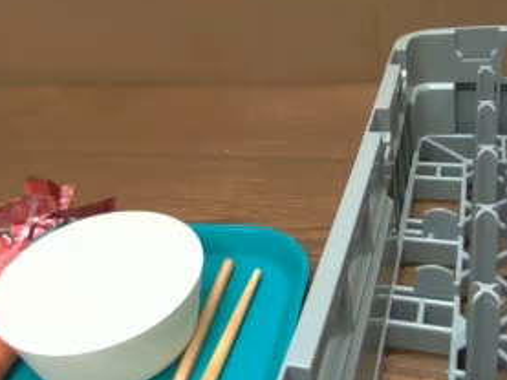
Q1. Check whether the width of the bowl at (94, 300) is under 9 cm. Answer in JSON.
A1. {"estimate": false}

